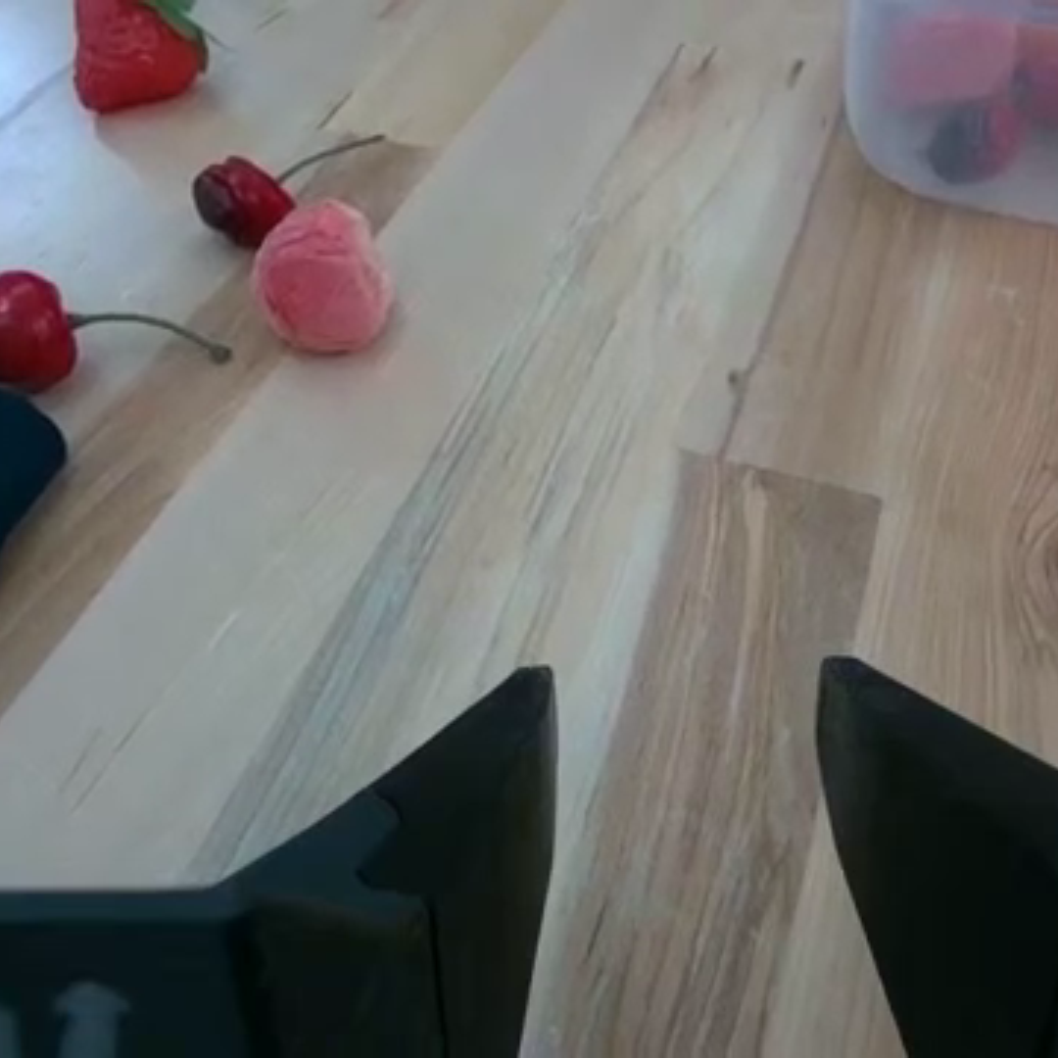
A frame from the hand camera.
[request] How far should the jaws open to grab the pink ball at (321,277) (millimeters)?
[reply] 26 millimetres
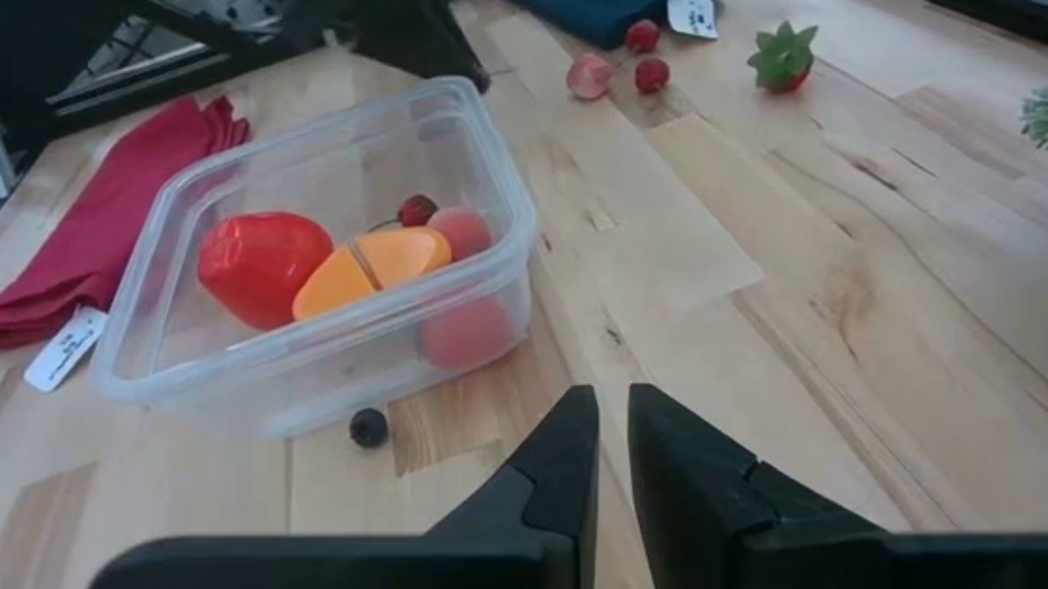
[request] How far should the jaws open to grab the red pepper at (262,251) (millimeters)?
[reply] 50 millimetres
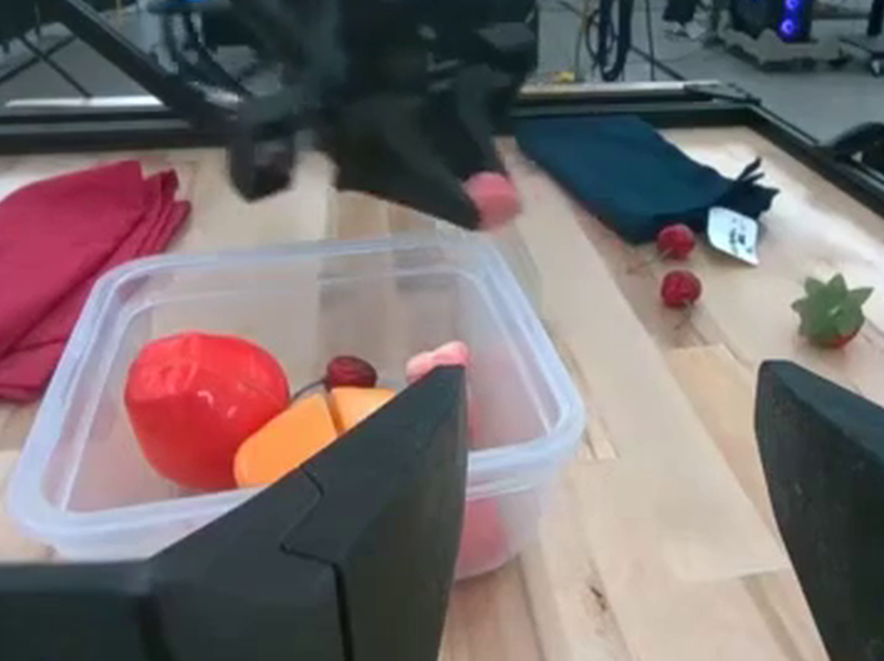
[request] How far should the jaws open to grab the red tomato at (206,382) (millimeters)?
[reply] 51 millimetres
